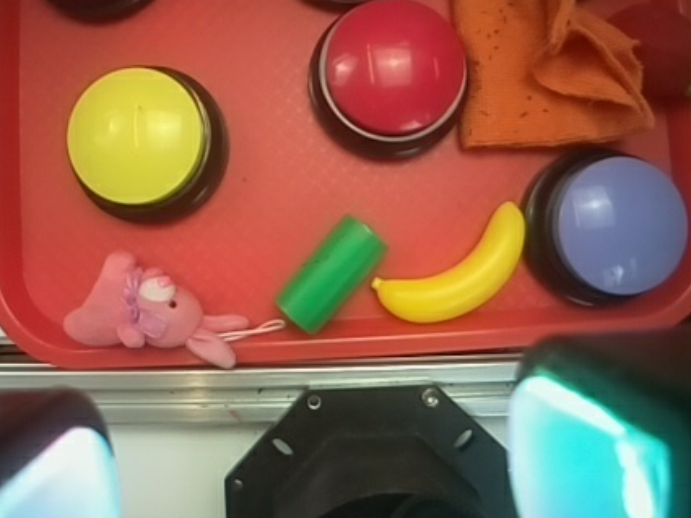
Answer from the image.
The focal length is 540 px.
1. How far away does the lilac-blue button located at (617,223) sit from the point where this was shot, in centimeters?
That's 27.5 centimeters.
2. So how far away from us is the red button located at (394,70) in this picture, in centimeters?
It's 26.6 centimeters away.
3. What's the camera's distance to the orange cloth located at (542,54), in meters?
Maybe 0.276 meters.
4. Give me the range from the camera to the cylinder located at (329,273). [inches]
Roughly 10.7 inches from the viewpoint.
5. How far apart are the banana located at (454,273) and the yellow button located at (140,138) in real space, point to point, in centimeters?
It's about 17.4 centimeters.
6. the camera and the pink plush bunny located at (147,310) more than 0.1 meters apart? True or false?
true
